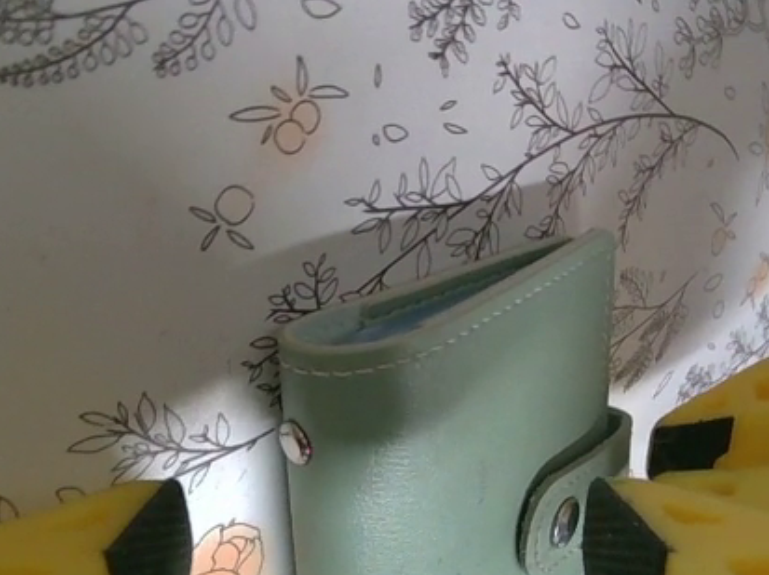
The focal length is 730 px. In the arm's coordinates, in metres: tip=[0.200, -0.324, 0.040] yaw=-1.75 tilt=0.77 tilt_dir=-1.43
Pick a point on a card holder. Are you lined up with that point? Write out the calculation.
Card holder: pixel (447, 432)
Going straight down, the gripper lands at: (329, 477)
Error right in the picture ≈ 0.019 m
Error up in the picture ≈ 0.001 m
Picture right, in the arm's axes = (cos(yaw), sin(yaw)) = (cos(-1.75), sin(-1.75)) = (-0.178, -0.984)
Picture up, in the arm's axes = (-sin(yaw), cos(yaw)) = (0.984, -0.178)
Move = error right * picture right + error up * picture up = 0.019 * (-0.178, -0.984) + 0.001 * (0.984, -0.178) = (-0.002, -0.019) m
Goal = tip + move = (0.200, -0.324) + (-0.002, -0.019) = (0.198, -0.343) m
Length of the move = sqrt((-0.002)^2 + (-0.019)^2) = 0.019 m
Lined up (within 0.02 m)? 0.019 < 0.02, so yes
